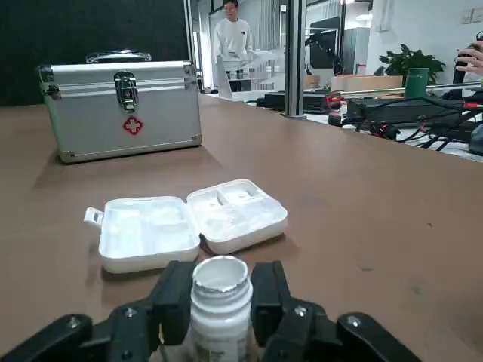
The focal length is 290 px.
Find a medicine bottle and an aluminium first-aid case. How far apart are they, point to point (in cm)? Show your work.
Medicine bottle: pixel (219, 305), depth ≈ 12.3 cm
Aluminium first-aid case: pixel (121, 105), depth ≈ 49.2 cm
Offset across the image ≈ 26.9 cm
Depth offset = 49.2 − 12.3 = 36.9 cm
Distance = √(offset across the image² + depth offset²) = √(26.9² + 36.9²) = 45.7 cm
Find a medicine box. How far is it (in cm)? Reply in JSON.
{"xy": [189, 222], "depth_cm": 26.6}
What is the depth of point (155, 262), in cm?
21.5
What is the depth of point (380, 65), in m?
3.88
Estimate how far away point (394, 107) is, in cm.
66.3
